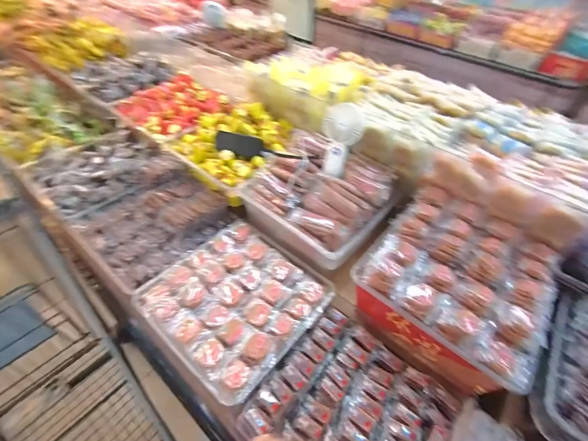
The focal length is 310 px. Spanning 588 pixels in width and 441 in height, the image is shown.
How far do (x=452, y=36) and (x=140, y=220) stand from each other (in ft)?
8.18

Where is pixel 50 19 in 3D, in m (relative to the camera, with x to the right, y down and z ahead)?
(-0.966, -0.796, 1.220)

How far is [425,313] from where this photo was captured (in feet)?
1.68

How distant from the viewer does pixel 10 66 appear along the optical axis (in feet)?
4.16

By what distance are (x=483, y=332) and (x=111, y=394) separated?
0.94 m

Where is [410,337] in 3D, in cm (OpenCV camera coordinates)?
(20.8, 20.8, 54.8)

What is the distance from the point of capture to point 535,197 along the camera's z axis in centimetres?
56.5

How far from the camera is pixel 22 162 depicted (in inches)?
34.99

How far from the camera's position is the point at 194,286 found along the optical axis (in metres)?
0.62

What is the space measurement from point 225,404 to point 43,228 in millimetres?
680

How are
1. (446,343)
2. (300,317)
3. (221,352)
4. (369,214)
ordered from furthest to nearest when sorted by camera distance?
(369,214)
(300,317)
(221,352)
(446,343)

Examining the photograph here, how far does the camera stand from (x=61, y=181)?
798 mm

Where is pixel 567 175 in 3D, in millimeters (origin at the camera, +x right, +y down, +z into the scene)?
(577, -96, 650)

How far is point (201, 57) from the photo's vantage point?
1.24 metres

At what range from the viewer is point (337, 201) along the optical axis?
67.3 centimetres

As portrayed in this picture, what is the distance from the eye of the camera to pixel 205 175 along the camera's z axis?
2.540 feet

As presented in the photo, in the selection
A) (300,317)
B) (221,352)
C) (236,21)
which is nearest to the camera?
(221,352)

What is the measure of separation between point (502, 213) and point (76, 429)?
1153 millimetres

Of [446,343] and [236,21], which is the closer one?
[446,343]

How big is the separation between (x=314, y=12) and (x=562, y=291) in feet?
6.61

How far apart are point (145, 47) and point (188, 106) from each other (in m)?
0.49

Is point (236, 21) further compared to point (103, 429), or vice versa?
point (236, 21)

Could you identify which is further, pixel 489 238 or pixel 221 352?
pixel 489 238
